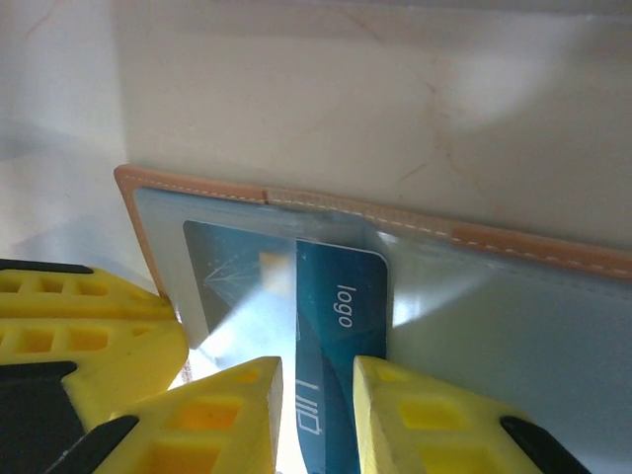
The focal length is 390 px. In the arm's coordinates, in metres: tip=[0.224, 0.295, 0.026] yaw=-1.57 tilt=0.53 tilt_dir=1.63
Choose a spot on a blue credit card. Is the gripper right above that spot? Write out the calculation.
Blue credit card: pixel (341, 297)
Where the gripper would land: (328, 364)
Offset right in the image ≈ 0.002 m
Offset up in the image ≈ 0.020 m
Image right, in the arm's axes = (cos(yaw), sin(yaw)) = (cos(-1.57), sin(-1.57)) = (0.001, -1.000)
Image up, in the arm's axes = (-sin(yaw), cos(yaw)) = (1.000, 0.001)
Move = offset right × image right + offset up × image up = 0.002 × (0.001, -1.000) + 0.020 × (1.000, 0.001) = (0.020, -0.002) m
Target = tip + move = (0.224, 0.295) + (0.020, -0.002) = (0.244, 0.293) m
Length of the move = √(0.020² + (-0.002)²) = 0.02010 m
Lined up (within 0.02 m)? 0.02010 ≥ 0.02, so no
